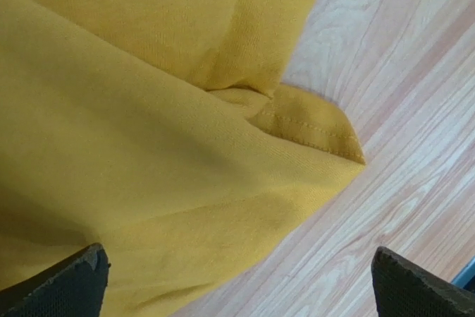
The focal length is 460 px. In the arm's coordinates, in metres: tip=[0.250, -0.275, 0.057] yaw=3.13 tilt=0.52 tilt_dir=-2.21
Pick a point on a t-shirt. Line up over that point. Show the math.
T-shirt: pixel (48, 98)
Spot straight below the gripper: (214, 216)
Offset right in the picture ≈ -0.052 m
Offset up in the picture ≈ 0.048 m
Picture right, in the arm's axes = (cos(yaw), sin(yaw)) = (cos(3.13), sin(3.13)) = (-1.000, 0.012)
Picture up, in the arm's axes = (-sin(yaw), cos(yaw)) = (-0.012, -1.000)
Move = offset right × picture right + offset up × picture up = -0.052 × (-1.000, 0.012) + 0.048 × (-0.012, -1.000) = (0.051, -0.049) m
Goal = tip + move = (0.250, -0.275) + (0.051, -0.049) = (0.301, -0.324) m
Length of the move = √(0.051² + (-0.049)²) = 0.071 m
Lined up already (within 0.02 m)? 0.071 ≥ 0.02, so no
